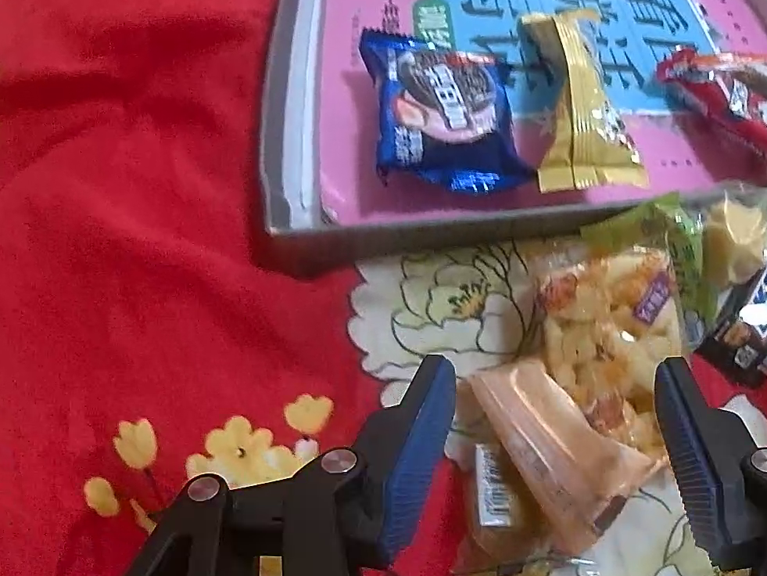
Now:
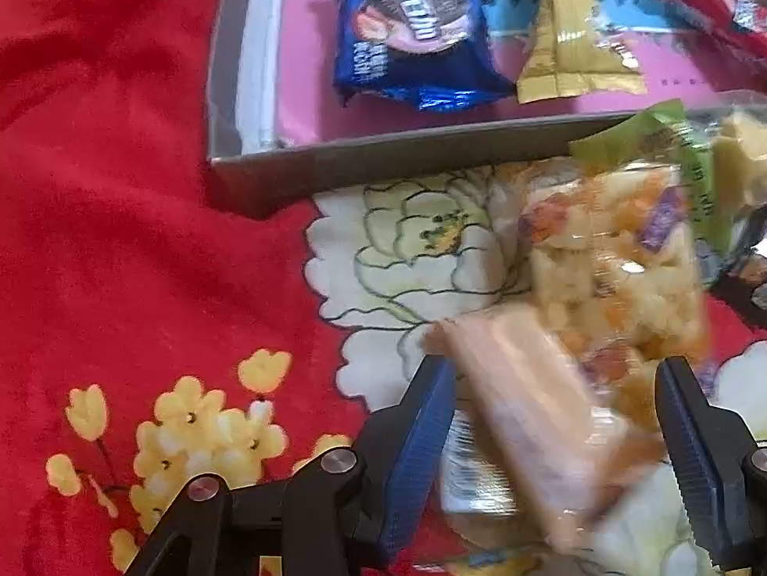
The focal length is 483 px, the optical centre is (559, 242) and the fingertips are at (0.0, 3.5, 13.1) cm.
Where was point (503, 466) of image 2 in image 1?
[521, 491]
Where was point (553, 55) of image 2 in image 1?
[570, 149]
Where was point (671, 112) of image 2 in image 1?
[668, 202]
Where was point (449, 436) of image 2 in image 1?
[481, 463]
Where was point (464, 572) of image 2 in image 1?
out of view
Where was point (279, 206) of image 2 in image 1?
[324, 270]
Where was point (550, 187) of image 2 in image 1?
[563, 267]
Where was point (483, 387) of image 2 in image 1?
[503, 425]
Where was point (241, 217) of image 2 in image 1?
[289, 278]
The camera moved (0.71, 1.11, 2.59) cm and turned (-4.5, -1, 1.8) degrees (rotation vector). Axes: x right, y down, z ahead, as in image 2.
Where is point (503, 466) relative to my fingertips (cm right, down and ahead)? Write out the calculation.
Match in image 1: (521, 491)
Lens distortion: large, but it mostly cancels out here
Without the rotation = (521, 491) rotated by (4.5, 1, -1.8) degrees = (538, 445)
Shift in x = 538 - 503 = 35 px
Pixels from centre = 538 - 559 = -21 px
Depth = (focal length × move right - pixels from centre × move ahead) / shift = (483 × 0.71 - (-21) × 2.59) / 35 = (342.93 - (-54.39)) / 35 = 397.32 / 35 = 11.4 cm
Right of the camera ≈ -1.4 cm
Down from the camera ≈ 5.8 cm
From the fingertips = (right, down, depth) - fingertips = (-1.4, 5.8, 11.4) - (0.0, 3.5, 13.1) = (-1.4, 2.3, -1.7) cm
Between the fingers? maybe
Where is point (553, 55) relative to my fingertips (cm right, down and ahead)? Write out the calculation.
Match in image 1: (570, 149)
Lens distortion: too large to triangulate
Depth by eye ≈ 14.6 cm
Right of the camera ≈ -0.2 cm
Down from the camera ≈ -5.9 cm
From the fingertips = (right, down, depth) - fingertips = (-0.2, -5.9, 14.6) - (0.0, 3.5, 13.1) = (-0.2, -9.4, 1.5) cm
Between the fingers? no
